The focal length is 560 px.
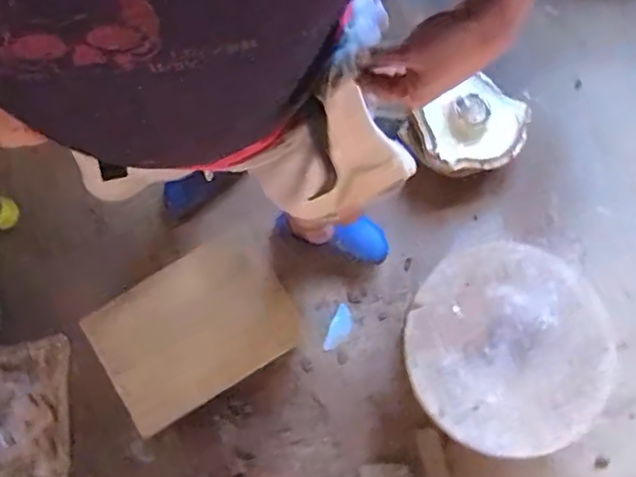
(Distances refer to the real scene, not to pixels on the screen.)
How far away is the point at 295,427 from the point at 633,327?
0.893 meters

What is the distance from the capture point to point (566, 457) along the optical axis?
4.778 feet

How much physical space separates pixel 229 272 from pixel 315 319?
24.4cm

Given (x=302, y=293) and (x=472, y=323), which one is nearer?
(x=472, y=323)

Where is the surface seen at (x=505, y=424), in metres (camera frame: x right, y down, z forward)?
(0.363, 0.360, 1.137)

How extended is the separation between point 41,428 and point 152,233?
53.9 centimetres

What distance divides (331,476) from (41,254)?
905 mm

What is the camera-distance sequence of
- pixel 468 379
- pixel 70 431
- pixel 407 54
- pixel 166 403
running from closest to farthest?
pixel 407 54 → pixel 468 379 → pixel 166 403 → pixel 70 431

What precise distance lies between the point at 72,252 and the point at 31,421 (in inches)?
16.42

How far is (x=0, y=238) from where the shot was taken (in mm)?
1402

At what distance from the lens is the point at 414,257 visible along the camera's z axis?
144.6cm

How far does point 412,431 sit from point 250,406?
0.401 metres

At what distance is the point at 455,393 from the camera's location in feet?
3.772

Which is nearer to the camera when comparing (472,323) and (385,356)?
(472,323)

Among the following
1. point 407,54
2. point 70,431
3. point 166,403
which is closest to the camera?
point 407,54

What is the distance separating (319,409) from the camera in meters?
1.393

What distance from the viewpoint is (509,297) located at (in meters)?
1.169

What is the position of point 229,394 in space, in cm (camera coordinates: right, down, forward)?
(-22.2, 38.4, 141.9)

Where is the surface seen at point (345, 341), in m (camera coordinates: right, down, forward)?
(0.067, 0.255, 1.434)

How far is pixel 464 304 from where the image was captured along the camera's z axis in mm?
1177

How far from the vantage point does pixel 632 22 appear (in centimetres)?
156.7

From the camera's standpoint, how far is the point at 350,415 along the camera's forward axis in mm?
1412

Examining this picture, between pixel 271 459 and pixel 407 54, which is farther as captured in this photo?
pixel 271 459
